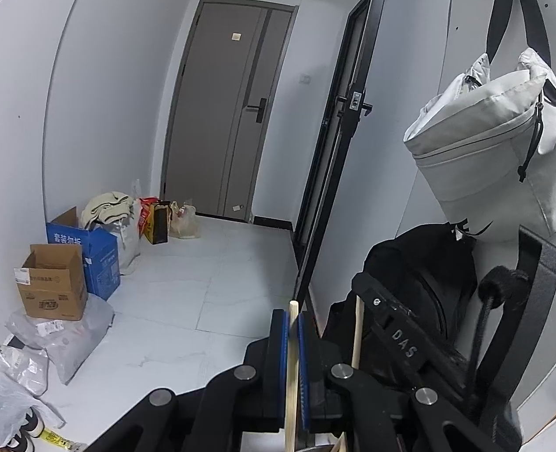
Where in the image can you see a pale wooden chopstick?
(290, 397)

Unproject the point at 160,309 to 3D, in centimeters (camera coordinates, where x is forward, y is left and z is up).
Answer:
(111.6, 54.5, -36.7)

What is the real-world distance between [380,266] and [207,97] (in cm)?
210.4

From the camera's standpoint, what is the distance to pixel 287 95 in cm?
205.0

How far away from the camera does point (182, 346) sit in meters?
0.95

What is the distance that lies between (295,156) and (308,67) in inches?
30.89

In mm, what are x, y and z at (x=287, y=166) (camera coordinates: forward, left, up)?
(2254, -80, 505)

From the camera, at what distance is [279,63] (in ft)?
6.40

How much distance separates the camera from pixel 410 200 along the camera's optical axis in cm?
62.3

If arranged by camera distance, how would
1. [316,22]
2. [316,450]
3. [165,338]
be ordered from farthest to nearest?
[316,22] → [165,338] → [316,450]

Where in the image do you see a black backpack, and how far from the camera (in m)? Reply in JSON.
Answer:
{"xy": [423, 270], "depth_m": 0.354}

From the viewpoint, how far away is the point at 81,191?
44.08 inches

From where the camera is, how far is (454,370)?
0.284 feet

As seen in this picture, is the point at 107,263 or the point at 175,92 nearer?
the point at 107,263

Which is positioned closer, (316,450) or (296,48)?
(316,450)

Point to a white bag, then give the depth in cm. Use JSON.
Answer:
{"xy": [493, 147], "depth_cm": 19.2}

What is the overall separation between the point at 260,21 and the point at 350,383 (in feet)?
8.17

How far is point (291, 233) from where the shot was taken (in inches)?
92.12

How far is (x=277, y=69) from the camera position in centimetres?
196.9

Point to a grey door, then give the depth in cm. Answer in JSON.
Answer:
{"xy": [230, 112], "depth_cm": 208.5}

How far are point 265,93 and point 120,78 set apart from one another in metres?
1.17
